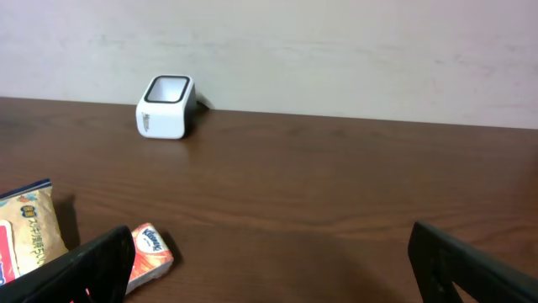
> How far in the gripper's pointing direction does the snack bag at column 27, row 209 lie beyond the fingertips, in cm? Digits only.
16.1
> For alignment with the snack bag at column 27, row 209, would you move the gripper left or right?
left
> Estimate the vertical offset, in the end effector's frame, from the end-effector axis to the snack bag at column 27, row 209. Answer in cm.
10.5 down
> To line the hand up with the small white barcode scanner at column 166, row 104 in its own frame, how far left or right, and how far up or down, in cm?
17.7 left; 5.4 down
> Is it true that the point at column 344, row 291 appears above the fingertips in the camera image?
no
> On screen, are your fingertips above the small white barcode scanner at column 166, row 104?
no
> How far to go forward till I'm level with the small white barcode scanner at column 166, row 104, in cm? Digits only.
39.3
